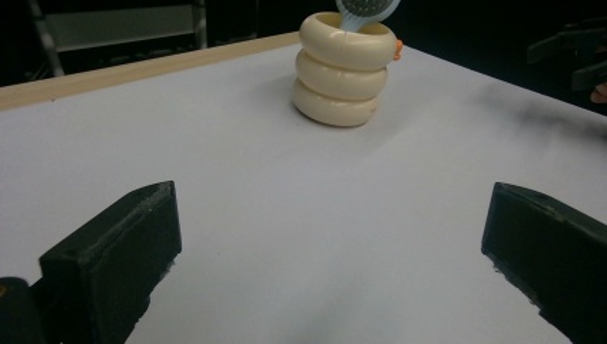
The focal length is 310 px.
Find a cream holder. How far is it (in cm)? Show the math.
Location: (342, 60)
Edge pixels: (330, 124), (351, 34)
Apparent size = √((351 - 330)² + (124 - 34)²) = 92 px
Physical size ≈ 9.3 cm
Depth = focal length · physical size / apparent size = 310 · 9.3 / 92 = 31.3 cm
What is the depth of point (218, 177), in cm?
25.9
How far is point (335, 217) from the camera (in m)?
0.244
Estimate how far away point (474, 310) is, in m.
0.201
